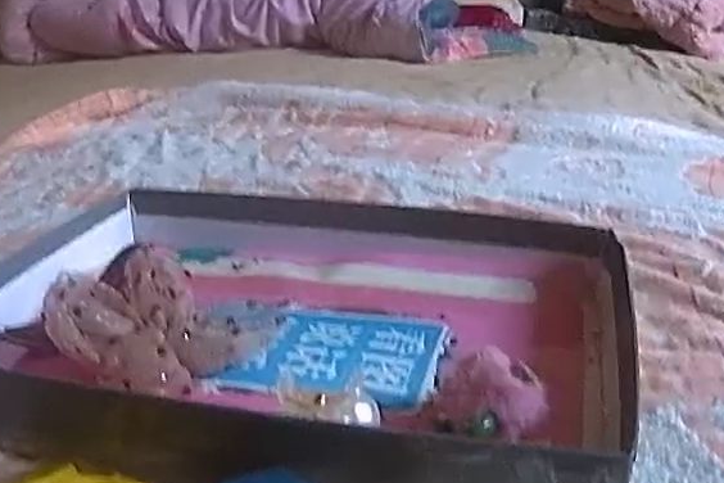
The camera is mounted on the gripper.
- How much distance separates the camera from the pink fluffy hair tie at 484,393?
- Roughly 287mm
